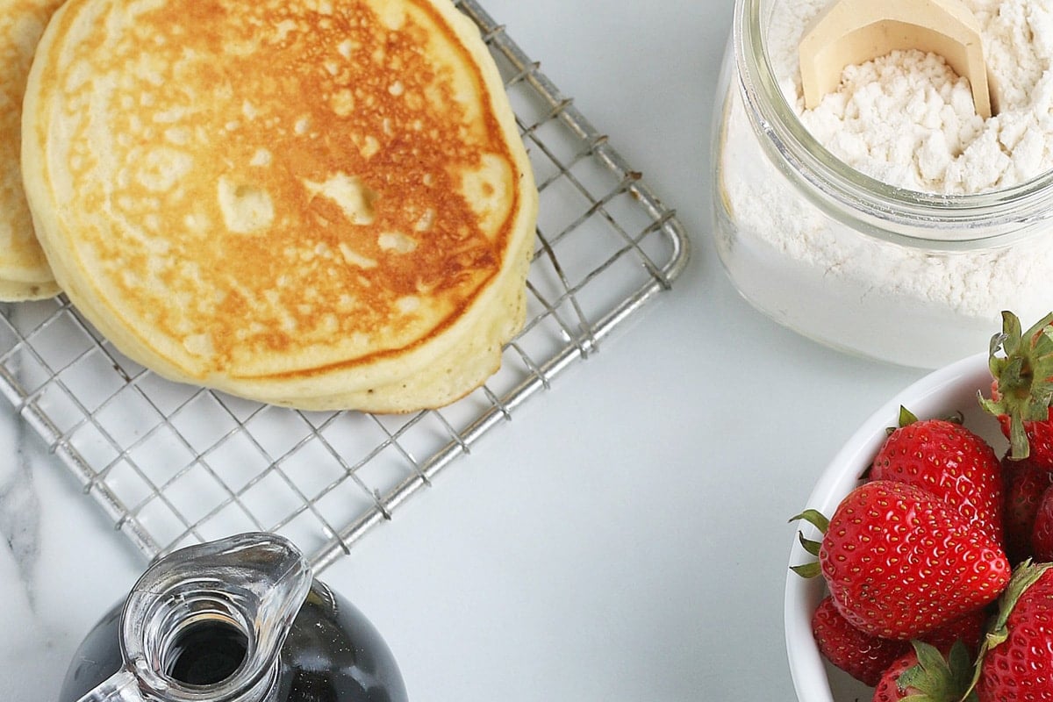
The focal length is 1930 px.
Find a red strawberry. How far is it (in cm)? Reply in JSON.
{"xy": [906, 560], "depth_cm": 39.0}
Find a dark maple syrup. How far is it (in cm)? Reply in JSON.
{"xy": [206, 653], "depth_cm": 38.8}
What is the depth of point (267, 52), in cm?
48.2
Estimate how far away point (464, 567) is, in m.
0.498
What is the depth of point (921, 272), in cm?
44.3
